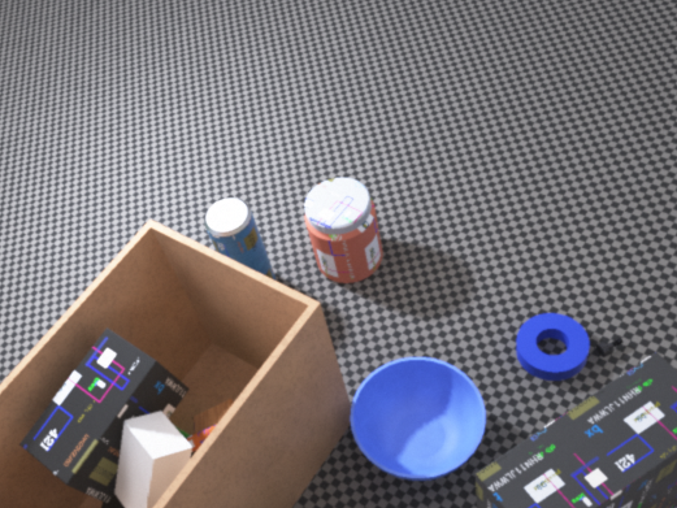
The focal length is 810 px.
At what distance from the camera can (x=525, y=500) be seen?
0.580 metres

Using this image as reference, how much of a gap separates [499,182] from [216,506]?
545 millimetres

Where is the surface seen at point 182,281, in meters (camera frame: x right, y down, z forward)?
(-0.161, 0.028, 0.823)

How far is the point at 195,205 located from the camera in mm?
1067

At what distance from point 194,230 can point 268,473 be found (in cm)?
41.2

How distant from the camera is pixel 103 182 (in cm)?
112.1

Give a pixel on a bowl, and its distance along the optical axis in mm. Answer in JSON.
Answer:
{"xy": [417, 419], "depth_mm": 836}

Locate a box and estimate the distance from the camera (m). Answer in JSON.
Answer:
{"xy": [148, 461], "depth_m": 0.645}

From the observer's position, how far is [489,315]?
902 millimetres

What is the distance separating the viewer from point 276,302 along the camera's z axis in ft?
2.342

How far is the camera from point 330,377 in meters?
0.756

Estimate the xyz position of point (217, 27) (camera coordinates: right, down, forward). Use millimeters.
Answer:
(-193, -360, 1290)

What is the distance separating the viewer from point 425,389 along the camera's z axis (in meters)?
0.841

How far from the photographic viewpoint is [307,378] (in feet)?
2.340

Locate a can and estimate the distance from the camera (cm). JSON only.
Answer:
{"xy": [238, 235], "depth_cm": 85.9}
